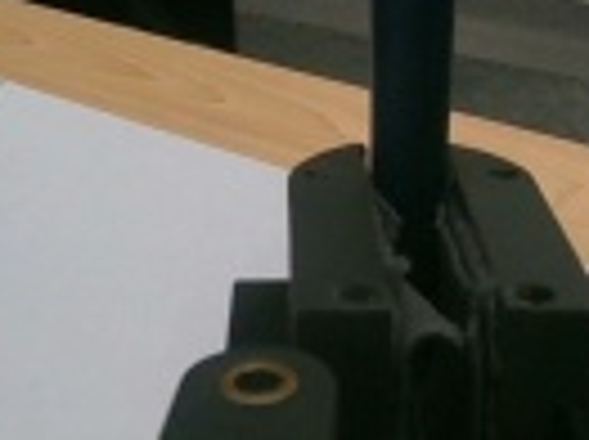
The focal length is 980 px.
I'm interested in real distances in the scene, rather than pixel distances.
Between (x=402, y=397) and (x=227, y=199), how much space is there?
0.323 meters

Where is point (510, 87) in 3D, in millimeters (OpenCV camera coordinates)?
(396, -244, 1775)

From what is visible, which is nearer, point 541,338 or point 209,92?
point 541,338

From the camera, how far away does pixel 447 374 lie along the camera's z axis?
8.7 cm

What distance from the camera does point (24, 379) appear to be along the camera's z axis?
330 mm

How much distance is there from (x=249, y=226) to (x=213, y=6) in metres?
1.186

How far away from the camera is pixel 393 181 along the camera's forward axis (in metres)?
0.104

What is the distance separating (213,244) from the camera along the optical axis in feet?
1.243

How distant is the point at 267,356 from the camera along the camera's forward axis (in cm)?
7.7

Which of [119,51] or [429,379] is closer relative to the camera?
[429,379]

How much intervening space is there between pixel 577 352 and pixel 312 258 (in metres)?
0.024

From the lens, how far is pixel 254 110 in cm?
49.7

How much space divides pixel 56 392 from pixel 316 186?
0.786 feet

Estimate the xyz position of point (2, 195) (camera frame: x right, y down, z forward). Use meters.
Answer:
(-0.124, -0.011, 0.417)

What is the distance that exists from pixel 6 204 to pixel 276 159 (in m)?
0.124

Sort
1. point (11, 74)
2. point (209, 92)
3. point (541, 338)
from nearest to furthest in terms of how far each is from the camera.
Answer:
1. point (541, 338)
2. point (209, 92)
3. point (11, 74)

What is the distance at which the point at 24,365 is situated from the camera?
335mm

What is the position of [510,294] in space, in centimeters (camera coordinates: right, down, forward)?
(1.8, 0.6, 8.0)

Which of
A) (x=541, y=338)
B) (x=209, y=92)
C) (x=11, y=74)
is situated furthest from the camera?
(x=11, y=74)

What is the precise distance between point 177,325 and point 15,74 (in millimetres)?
266

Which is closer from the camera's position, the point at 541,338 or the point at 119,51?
the point at 541,338

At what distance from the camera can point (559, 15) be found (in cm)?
185.4

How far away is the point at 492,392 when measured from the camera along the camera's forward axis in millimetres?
80
